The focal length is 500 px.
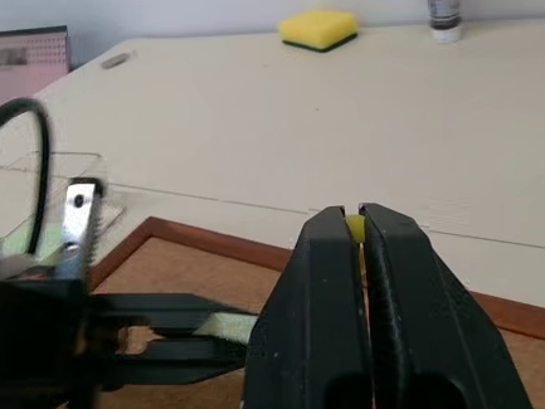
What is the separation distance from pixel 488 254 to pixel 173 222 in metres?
0.228

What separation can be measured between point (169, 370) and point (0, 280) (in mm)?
67

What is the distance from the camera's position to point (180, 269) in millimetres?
341

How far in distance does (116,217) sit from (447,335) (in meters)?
0.403

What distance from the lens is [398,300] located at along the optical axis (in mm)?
67

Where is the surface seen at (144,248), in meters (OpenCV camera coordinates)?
(-0.094, 0.032, 0.373)

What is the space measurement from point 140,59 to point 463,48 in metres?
0.517

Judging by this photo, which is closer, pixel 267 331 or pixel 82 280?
pixel 267 331

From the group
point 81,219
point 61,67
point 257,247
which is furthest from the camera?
point 61,67

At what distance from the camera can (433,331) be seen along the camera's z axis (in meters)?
0.063

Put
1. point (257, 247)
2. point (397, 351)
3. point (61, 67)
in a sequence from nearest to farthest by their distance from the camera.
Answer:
point (397, 351)
point (257, 247)
point (61, 67)

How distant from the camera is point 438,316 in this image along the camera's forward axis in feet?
0.213

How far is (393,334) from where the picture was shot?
0.065 metres

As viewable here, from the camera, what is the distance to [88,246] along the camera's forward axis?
0.203m

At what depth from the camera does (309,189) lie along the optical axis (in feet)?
1.295

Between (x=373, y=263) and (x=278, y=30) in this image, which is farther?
(x=278, y=30)

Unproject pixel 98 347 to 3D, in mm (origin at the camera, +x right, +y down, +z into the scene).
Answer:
(-65, 54, 194)

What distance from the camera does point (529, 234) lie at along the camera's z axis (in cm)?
29.9

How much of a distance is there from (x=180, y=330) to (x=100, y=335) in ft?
0.106

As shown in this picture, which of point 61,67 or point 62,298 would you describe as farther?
point 61,67

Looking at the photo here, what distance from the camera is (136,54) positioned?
83.8 centimetres

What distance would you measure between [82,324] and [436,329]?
15.0 centimetres

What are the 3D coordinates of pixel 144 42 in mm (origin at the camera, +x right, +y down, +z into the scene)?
(-231, -293, 892)
